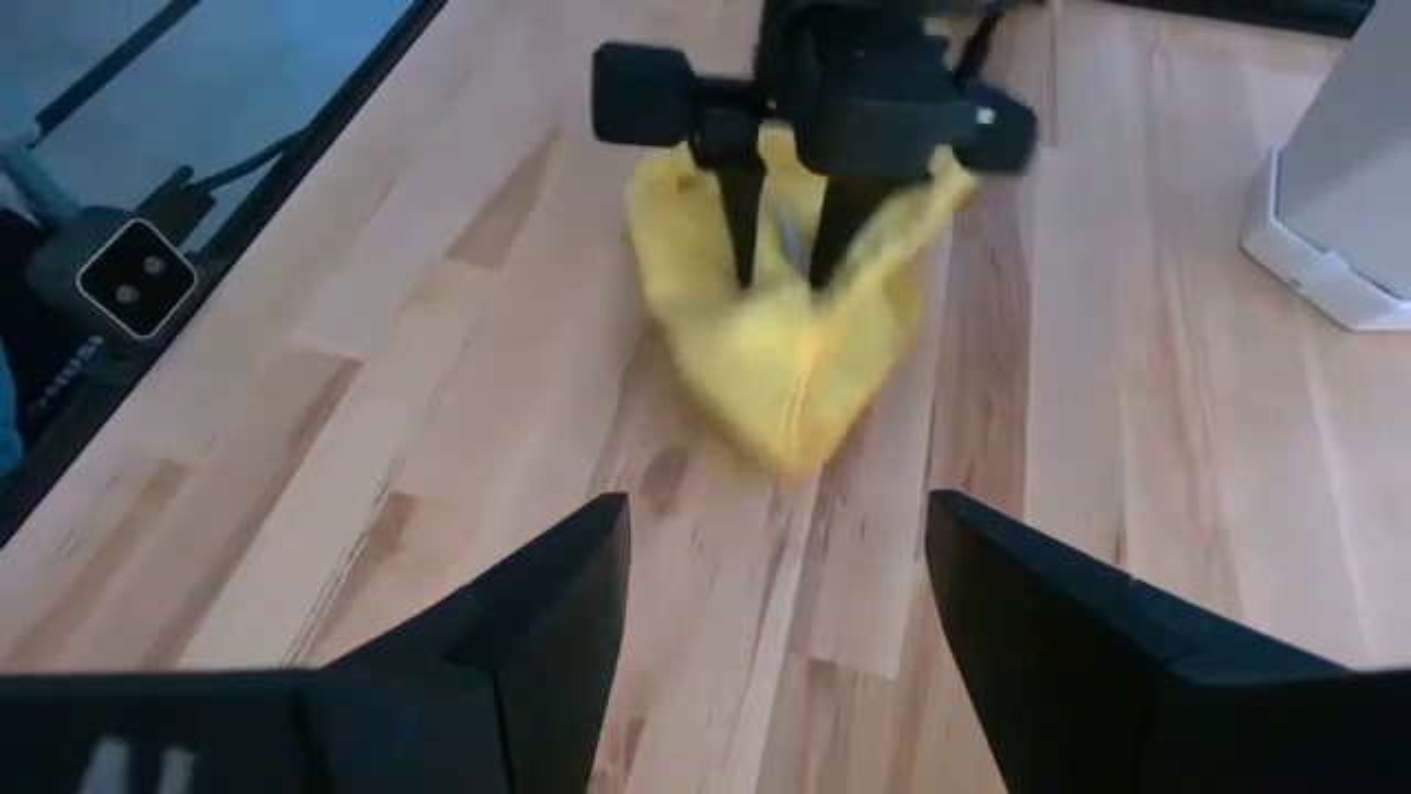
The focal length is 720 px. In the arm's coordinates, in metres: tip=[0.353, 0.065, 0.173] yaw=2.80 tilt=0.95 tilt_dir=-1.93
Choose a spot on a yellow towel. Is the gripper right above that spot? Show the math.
Yellow towel: pixel (770, 362)
Where the gripper would land: (736, 719)
Offset right in the picture ≈ 0.013 m
Offset up in the picture ≈ 0.133 m
Picture right, in the arm's axes = (cos(yaw), sin(yaw)) = (cos(2.80), sin(2.80)) = (-0.942, 0.335)
Picture up, in the arm's axes = (-sin(yaw), cos(yaw)) = (-0.335, -0.942)
Move = offset right * picture right + offset up * picture up = 0.013 * (-0.942, 0.335) + 0.133 * (-0.335, -0.942) = (-0.057, -0.121) m
Target = tip + move = (0.353, 0.065) + (-0.057, -0.121) = (0.296, -0.056) m
Distance to move = sqrt((-0.057)^2 + (-0.121)^2) = 0.134 m
Lined up (within 0.02 m)? 0.134 >= 0.02, so no
